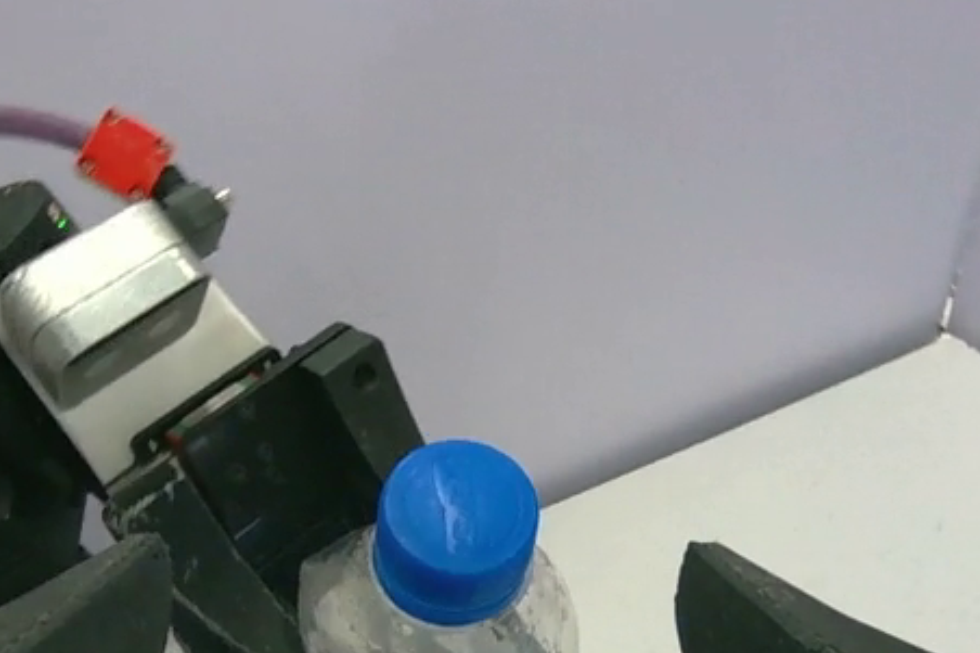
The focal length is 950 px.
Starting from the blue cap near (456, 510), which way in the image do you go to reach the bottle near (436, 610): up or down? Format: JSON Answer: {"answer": "down"}
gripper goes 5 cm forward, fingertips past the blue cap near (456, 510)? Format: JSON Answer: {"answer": true}
